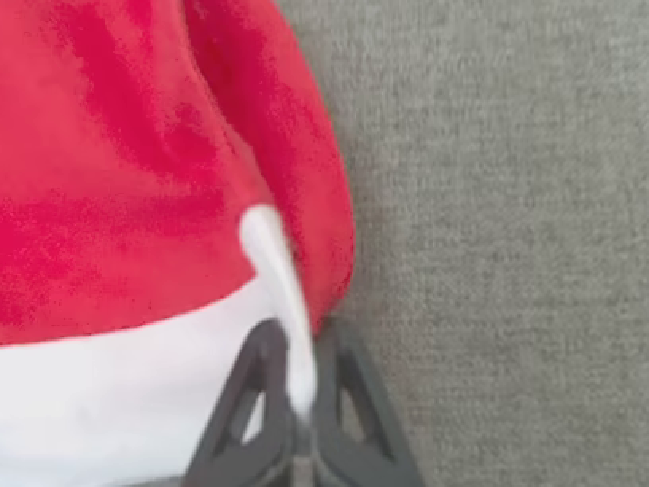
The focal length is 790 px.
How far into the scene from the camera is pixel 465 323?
0.416ft

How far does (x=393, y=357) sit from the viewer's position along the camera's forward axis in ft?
0.417

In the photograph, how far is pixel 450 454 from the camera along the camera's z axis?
121 millimetres

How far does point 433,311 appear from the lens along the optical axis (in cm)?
12.8

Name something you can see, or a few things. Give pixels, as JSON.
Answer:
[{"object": "white band", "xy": [78, 405]}]

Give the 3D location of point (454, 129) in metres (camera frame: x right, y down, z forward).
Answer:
(0.023, -0.020, 0.138)

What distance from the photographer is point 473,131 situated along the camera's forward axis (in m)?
0.137

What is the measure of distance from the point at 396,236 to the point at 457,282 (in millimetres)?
13

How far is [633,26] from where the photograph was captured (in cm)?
13.7

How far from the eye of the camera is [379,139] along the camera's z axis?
140 millimetres

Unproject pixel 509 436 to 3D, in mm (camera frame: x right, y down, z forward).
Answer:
(29, 30, 120)

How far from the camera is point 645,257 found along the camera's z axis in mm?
124

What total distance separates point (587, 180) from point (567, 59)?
0.023 m
